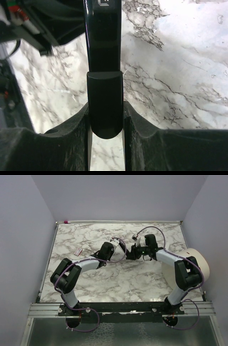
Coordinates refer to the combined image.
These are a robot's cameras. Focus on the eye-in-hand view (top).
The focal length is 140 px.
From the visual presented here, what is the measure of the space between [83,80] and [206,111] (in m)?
0.23

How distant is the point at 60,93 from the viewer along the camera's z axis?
342 millimetres

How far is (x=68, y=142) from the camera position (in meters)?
0.06

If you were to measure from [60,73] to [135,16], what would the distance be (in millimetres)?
221

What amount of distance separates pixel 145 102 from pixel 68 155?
183 millimetres

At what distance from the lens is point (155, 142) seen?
0.04 metres

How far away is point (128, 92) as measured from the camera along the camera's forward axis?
0.815 feet

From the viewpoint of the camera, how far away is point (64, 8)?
5.87 inches

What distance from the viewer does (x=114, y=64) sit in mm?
104

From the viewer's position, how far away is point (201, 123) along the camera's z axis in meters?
0.19

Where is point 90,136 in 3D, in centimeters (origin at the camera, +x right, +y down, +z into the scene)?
(-2.1, 4.2, 11.7)

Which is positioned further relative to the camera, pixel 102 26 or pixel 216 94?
pixel 216 94

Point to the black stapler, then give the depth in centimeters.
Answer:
(104, 53), 10.1 centimeters

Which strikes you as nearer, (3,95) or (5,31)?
(5,31)

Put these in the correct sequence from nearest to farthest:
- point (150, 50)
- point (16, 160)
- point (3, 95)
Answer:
point (16, 160), point (150, 50), point (3, 95)

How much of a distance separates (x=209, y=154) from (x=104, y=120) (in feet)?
0.28

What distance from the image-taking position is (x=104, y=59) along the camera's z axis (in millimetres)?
102

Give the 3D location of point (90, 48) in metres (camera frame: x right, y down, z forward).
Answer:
(-0.017, -0.027, 0.100)
